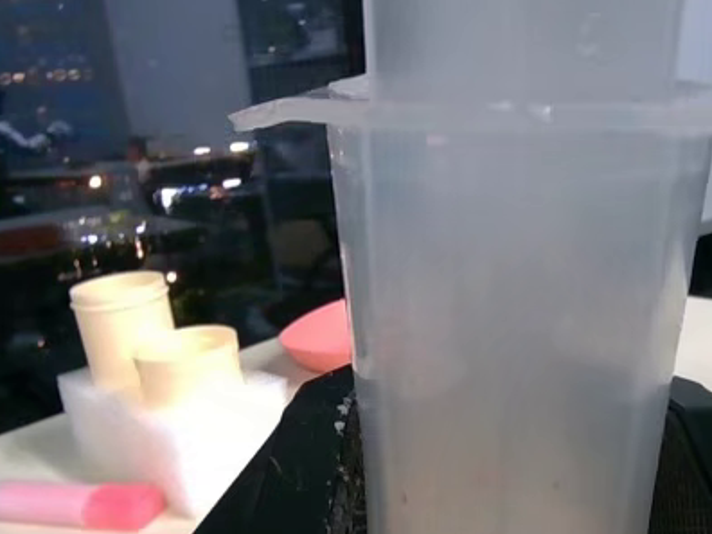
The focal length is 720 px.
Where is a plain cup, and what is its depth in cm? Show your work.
Location: (124, 308)
Endpoints: (82, 341), (171, 319)
Size in the image = √((171 - 82)² + (341 - 319)²) = 92 px
Physical size ≈ 5.4 cm
Distance = focal length × physical size / size in the image = 720 × 5.4 / 92 = 42.3 cm
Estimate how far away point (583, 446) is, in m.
0.072
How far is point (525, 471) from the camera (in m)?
0.072
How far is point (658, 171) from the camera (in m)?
0.066
